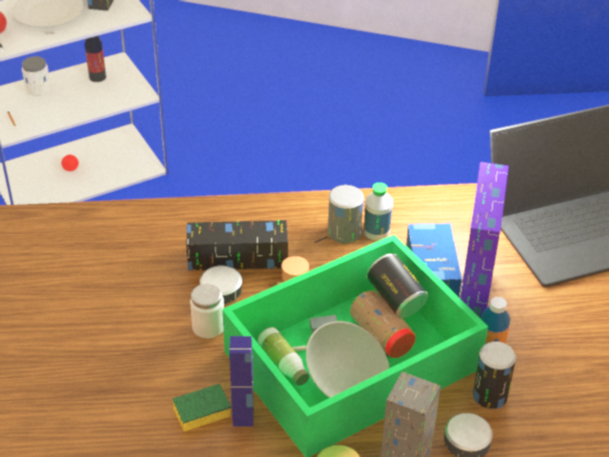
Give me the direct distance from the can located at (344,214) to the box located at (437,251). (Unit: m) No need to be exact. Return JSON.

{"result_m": 0.2}

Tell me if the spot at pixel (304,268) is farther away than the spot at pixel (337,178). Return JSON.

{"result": false}

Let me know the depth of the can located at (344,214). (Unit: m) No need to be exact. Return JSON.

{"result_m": 2.4}

